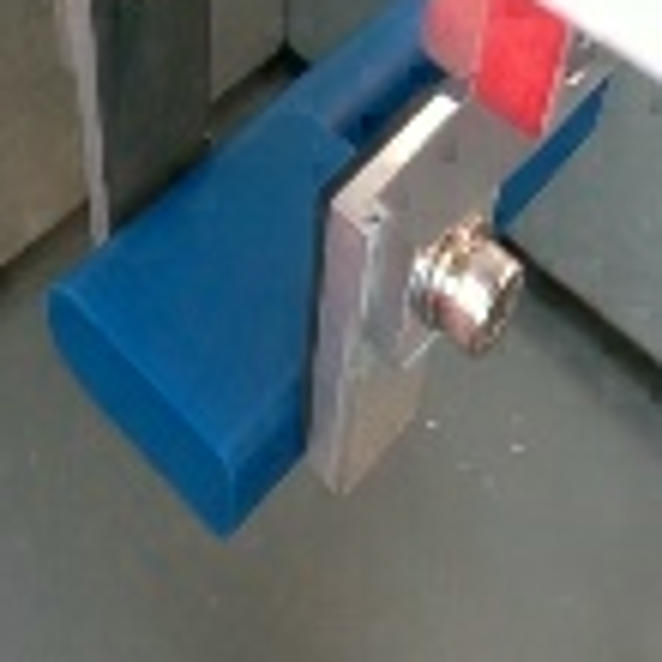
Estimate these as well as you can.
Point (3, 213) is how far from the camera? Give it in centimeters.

Approximately 27.1 cm.

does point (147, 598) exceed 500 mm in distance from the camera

No.

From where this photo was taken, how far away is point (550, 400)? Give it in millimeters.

Approximately 286 mm.

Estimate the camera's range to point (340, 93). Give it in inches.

Approximately 6.6 in.

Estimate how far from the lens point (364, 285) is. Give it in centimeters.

Approximately 11.0 cm.

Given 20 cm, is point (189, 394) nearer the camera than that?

Yes.

